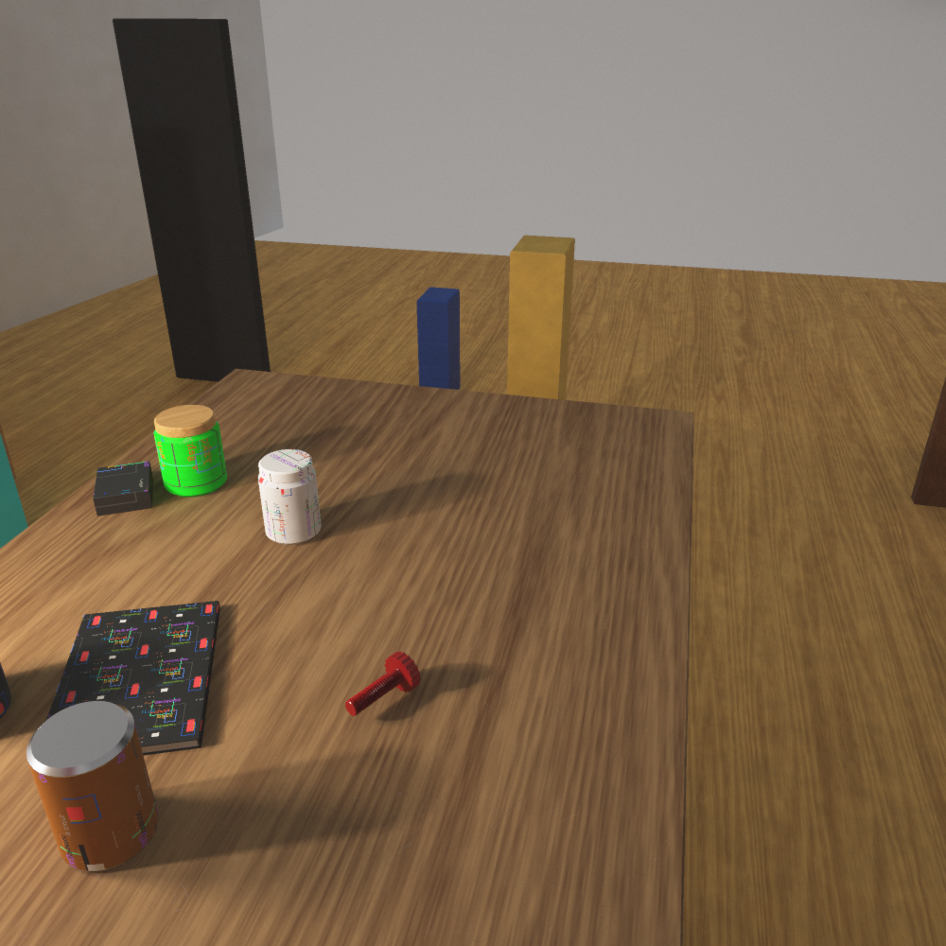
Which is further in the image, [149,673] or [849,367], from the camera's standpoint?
[849,367]

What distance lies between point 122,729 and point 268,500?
416mm

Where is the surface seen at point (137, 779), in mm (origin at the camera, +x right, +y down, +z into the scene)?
(-253, 231, 637)

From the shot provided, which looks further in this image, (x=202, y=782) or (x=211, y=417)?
(x=211, y=417)

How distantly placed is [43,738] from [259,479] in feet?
1.451

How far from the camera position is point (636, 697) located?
2.656ft

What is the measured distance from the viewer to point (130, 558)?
1014 millimetres

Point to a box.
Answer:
(123, 488)

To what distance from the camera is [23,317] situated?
4074 mm

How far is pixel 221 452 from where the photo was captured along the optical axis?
115.1cm

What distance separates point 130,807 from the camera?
2.079 feet

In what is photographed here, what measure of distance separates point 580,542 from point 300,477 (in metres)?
0.350

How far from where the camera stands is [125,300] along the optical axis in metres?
4.415

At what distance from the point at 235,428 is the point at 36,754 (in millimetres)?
780

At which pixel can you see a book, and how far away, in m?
[147,670], 0.826 m

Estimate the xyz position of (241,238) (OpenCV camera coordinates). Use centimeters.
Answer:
(-85.4, -86.5, 311.9)

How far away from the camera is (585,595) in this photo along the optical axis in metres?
0.951

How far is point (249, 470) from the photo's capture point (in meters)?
1.209

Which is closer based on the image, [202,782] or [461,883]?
[461,883]
